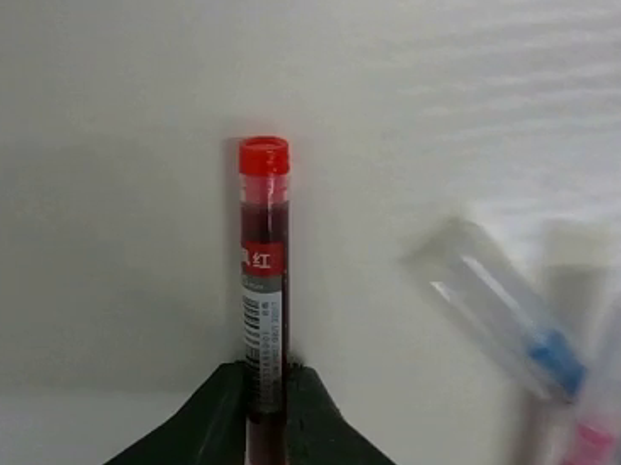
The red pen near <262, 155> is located 2 in from the end effector's fingertips.
